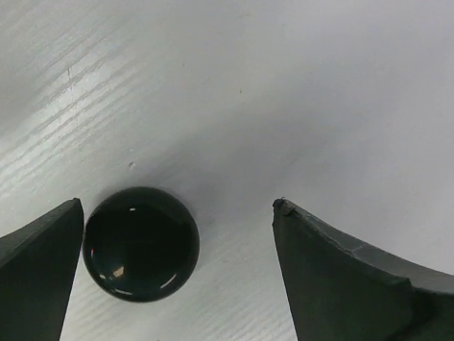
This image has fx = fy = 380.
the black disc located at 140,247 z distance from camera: 15.1 cm
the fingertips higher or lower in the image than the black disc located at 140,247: higher
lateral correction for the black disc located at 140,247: left
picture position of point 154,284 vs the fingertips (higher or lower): lower
